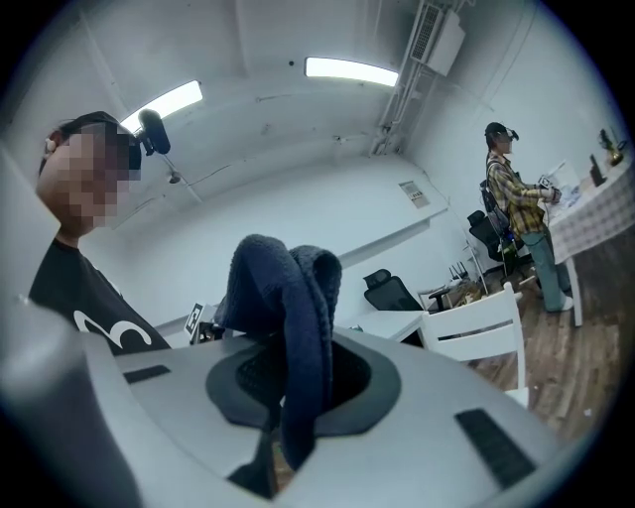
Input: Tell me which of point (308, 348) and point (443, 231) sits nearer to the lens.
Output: point (308, 348)
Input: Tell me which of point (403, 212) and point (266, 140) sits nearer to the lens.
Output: point (266, 140)
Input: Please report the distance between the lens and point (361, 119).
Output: 1.90m
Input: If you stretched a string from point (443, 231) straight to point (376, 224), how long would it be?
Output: 1.35m
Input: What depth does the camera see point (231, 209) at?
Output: 1.89m
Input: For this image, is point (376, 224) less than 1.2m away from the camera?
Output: no
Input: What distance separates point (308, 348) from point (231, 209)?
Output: 2.23m
